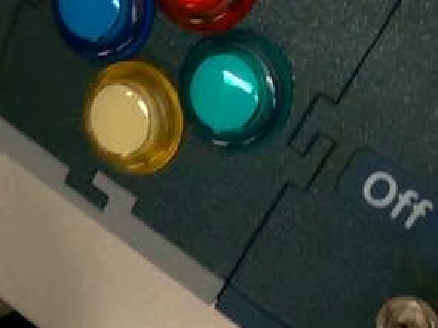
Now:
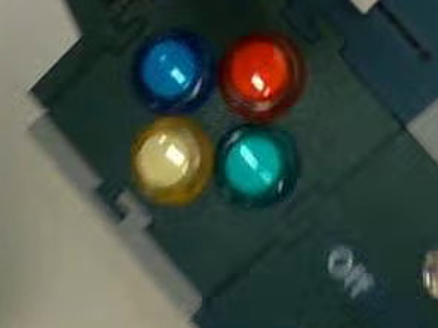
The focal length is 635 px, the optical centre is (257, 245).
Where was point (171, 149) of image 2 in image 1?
[128, 103]
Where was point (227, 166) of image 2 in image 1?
[198, 103]
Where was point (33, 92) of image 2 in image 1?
out of view
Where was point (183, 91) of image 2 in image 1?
[119, 24]
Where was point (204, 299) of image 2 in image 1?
[223, 278]
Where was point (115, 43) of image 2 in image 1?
out of view
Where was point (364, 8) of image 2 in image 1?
out of view
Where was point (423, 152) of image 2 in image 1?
out of view
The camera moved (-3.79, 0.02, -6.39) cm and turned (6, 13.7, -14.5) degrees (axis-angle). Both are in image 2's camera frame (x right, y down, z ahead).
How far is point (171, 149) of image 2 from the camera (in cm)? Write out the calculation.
Same point in image 1: (128, 103)
Lens distortion: small
Corrected for the turn = (128, 103) rotated by (-6, -13.7, 14.5) degrees = (0, 114)
Disparity in x = 0 - 171 = -171 px
Pixels from centre = 0 - 257 = -257 px
Depth = (focal length * move right - pixels from centre * move ahead) / disparity = (635 * (-3.79) - (-257) * (-6.39)) / (-171) = (-2406.65 - 1642.23) / (-171) = -4048.88 / (-171) = 23.7 cm
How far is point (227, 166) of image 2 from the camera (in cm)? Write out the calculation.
Same point in image 1: (198, 103)
Lens distortion: small
Corrected for the turn = (198, 103) rotated by (-6, -13.7, 14.5) degrees = (74, 136)
Disparity in x = 74 - 227 = -153 px
Pixels from centre = 74 - 257 = -183 px
Depth = (focal length * move right - pixels from centre * move ahead) / disparity = (635 * (-3.79) - (-183) * (-6.39)) / (-153) = (-2406.65 - 1169.37) / (-153) = -3576.02 / (-153) = 23.4 cm
